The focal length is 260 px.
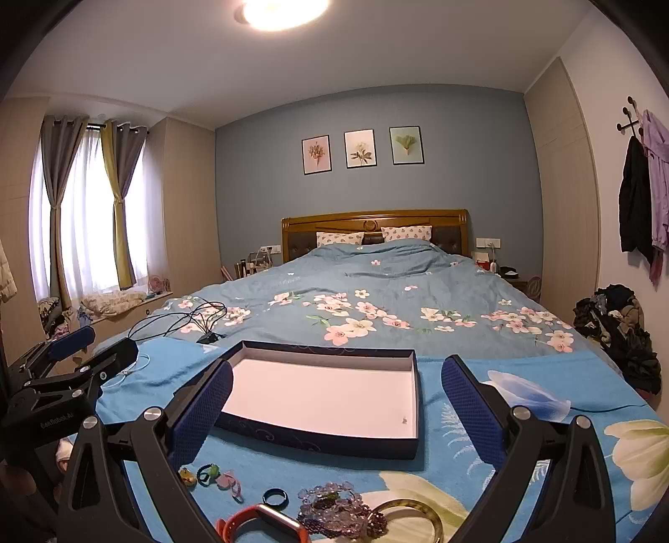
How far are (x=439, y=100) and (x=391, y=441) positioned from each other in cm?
280.0

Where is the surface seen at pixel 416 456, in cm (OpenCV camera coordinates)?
(8.0, 16.5, 20.5)

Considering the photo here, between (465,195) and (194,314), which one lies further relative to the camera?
(465,195)

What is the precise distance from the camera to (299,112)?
229.3cm

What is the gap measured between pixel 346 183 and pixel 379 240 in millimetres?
669

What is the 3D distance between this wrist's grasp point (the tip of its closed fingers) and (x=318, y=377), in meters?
0.26

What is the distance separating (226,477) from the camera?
18.3cm

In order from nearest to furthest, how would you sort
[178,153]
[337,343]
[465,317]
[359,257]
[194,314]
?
[337,343]
[465,317]
[194,314]
[359,257]
[178,153]

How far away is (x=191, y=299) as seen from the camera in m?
1.17

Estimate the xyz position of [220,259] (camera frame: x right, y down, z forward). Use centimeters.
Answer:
(-144.2, -37.4, 298.5)

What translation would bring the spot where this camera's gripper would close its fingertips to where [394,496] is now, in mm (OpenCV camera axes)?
(49, 141, 34)

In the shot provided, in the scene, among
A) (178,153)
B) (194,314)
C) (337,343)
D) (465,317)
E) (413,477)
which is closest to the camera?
(413,477)

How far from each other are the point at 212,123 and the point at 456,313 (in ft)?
10.77

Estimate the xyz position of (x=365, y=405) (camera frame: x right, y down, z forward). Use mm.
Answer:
(37, 146, 298)

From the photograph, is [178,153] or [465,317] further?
[178,153]

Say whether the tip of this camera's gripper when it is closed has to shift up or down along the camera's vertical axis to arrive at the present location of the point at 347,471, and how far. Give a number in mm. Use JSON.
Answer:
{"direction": "down", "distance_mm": 136}

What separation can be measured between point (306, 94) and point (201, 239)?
2.00 metres

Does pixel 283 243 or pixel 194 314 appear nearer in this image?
pixel 194 314

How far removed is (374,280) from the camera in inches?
52.22

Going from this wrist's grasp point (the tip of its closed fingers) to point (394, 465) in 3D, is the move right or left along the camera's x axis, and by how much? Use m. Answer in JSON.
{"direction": "right", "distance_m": 0.055}

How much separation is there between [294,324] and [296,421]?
43.4 cm

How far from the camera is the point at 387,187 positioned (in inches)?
88.94

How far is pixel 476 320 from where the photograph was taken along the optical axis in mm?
750

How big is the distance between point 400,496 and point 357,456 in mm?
64

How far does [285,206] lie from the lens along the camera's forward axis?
2590 millimetres

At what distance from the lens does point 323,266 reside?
1745 millimetres

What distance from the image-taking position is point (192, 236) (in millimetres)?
2511
